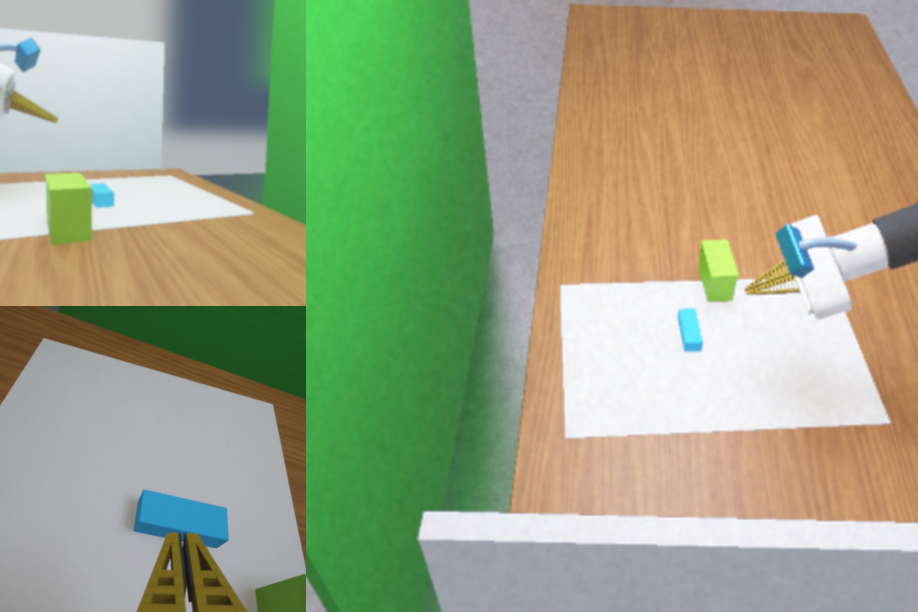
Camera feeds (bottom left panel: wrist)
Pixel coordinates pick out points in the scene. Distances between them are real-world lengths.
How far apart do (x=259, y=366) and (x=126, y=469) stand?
21.23 inches

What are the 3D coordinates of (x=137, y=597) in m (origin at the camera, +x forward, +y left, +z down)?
(0.192, 0.011, 0.097)

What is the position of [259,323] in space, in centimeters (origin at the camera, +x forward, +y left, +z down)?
(57.6, -22.2, -28.4)

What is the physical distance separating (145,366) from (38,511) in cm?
21.7

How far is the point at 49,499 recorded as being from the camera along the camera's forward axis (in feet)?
0.706

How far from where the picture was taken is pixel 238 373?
0.677m

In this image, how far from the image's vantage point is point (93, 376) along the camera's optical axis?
30.5cm

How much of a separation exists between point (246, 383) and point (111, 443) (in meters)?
0.219

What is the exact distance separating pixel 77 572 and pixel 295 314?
2.016 ft

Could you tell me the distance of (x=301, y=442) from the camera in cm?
33.2

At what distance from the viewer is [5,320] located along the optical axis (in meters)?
0.322

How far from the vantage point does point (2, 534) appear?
193mm

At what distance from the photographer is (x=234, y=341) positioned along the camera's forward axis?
0.616m

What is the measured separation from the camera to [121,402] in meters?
0.294

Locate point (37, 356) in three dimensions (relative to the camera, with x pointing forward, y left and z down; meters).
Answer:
(0.301, 0.127, -0.113)

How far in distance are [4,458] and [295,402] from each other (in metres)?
0.361

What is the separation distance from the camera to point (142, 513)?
0.203 m

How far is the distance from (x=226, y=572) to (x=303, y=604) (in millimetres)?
61
